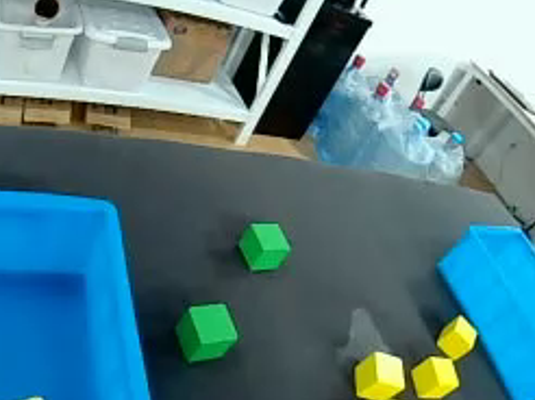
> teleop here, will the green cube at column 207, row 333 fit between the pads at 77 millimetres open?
Yes.
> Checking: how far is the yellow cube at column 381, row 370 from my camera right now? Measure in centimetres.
I'd estimate 34.5 centimetres.
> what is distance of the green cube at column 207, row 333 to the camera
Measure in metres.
Its depth is about 0.312 metres.
